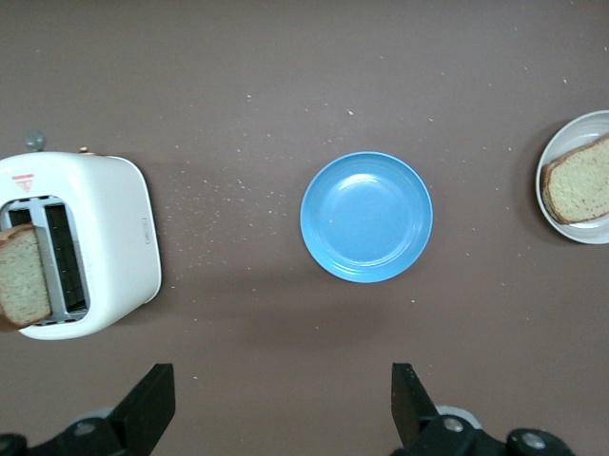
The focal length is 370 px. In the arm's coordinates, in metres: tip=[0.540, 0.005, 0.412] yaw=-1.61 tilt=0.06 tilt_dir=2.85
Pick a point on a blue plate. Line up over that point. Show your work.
Blue plate: at (366, 213)
Where the gripper would land: (305, 234)
Gap right in the picture ≈ 0.094 m
Gap up in the picture ≈ 0.029 m
Picture right, in the arm's axes = (cos(yaw), sin(yaw)) = (cos(-1.61), sin(-1.61)) = (-0.039, -0.999)
Picture up, in the arm's axes = (-sin(yaw), cos(yaw)) = (0.999, -0.039)
Move = gap right × picture right + gap up × picture up = 0.094 × (-0.039, -0.999) + 0.029 × (0.999, -0.039) = (0.025, -0.095) m
New position = tip + move = (0.540, 0.005) + (0.025, -0.095) = (0.565, -0.090) m
Length of the move = √(0.025² + (-0.095)²) = 0.098 m
Lined up to begin with (within 0.02 m)? 0.098 ≥ 0.02, so no
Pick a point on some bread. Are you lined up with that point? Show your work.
Bread: at (24, 296)
Where the gripper would land: (305, 234)
Gap right in the picture ≈ -0.302 m
Gap up in the picture ≈ -0.036 m
Picture right, in the arm's axes = (cos(yaw), sin(yaw)) = (cos(-1.61), sin(-1.61)) = (-0.039, -0.999)
Picture up, in the arm's axes = (-sin(yaw), cos(yaw)) = (0.999, -0.039)
Move = gap right × picture right + gap up × picture up = -0.302 × (-0.039, -0.999) + (-0.036) × (0.999, -0.039) = (-0.024, 0.303) m
New position = tip + move = (0.540, 0.005) + (-0.024, 0.303) = (0.516, 0.308) m
Length of the move = √((-0.024)² + 0.303²) = 0.304 m
Lined up (within 0.02 m)? 0.304 ≥ 0.02, so no
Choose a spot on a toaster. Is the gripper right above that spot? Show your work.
Toaster: at (86, 201)
Where the gripper would land: (305, 234)
Gap right in the picture ≈ -0.246 m
Gap up in the picture ≈ 0.063 m
Picture right, in the arm's axes = (cos(yaw), sin(yaw)) = (cos(-1.61), sin(-1.61)) = (-0.039, -0.999)
Picture up, in the arm's axes = (-sin(yaw), cos(yaw)) = (0.999, -0.039)
Move = gap right × picture right + gap up × picture up = -0.246 × (-0.039, -0.999) + 0.063 × (0.999, -0.039) = (0.073, 0.243) m
New position = tip + move = (0.540, 0.005) + (0.073, 0.243) = (0.613, 0.248) m
Length of the move = √(0.073² + 0.243²) = 0.254 m
Lined up (within 0.02 m)? 0.254 ≥ 0.02, so no
